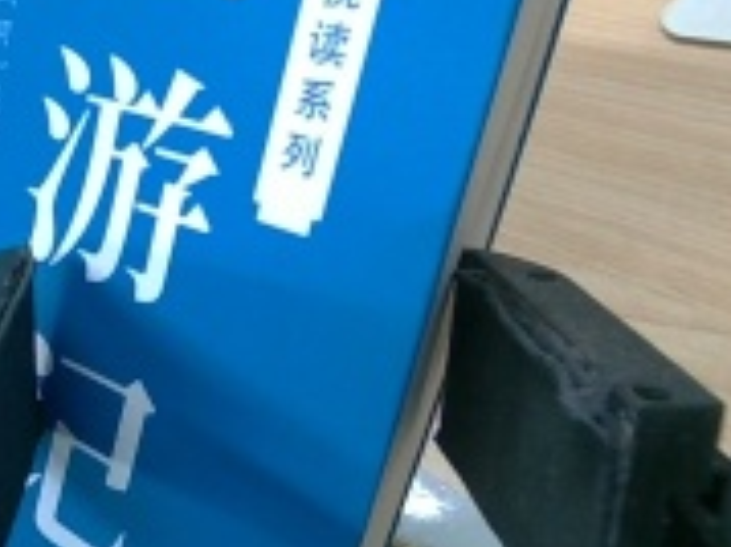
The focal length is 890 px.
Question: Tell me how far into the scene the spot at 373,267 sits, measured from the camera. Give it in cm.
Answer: About 8.7 centimeters

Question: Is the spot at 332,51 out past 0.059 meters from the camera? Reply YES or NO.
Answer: YES

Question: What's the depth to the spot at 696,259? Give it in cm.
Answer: About 21.0 centimeters

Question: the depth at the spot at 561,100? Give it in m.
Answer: About 0.257 meters

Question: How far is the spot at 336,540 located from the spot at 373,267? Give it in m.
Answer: About 0.028 meters

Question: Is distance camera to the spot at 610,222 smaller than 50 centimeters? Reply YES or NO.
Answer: YES

